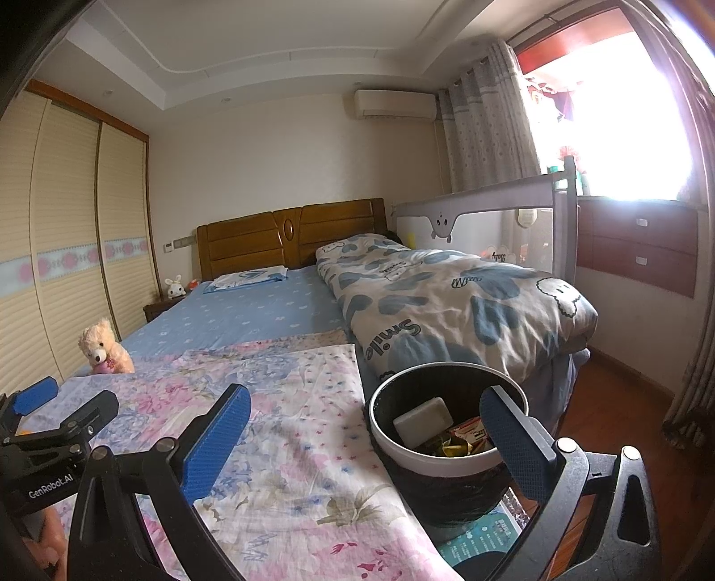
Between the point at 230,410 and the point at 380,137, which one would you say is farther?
the point at 380,137

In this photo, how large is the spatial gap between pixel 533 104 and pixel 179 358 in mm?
2388

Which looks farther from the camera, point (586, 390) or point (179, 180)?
point (179, 180)

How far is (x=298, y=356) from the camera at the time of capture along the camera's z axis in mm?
547

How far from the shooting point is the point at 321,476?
24.1 cm

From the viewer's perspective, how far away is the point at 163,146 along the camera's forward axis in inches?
75.26

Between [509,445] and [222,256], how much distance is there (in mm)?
2630

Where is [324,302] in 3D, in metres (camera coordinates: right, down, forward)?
(-0.183, -0.018, 1.271)

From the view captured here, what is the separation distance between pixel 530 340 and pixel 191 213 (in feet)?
9.165

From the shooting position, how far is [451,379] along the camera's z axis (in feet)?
1.326

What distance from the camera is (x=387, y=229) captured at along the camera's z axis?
250.4 cm

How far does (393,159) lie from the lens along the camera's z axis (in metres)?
2.414

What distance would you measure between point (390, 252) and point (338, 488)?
1.645m

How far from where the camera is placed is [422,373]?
407mm

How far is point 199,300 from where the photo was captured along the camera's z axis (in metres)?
1.635

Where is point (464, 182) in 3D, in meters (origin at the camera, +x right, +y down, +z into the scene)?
(0.923, -1.145, 2.231)

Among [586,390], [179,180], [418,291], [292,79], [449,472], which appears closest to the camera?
[449,472]
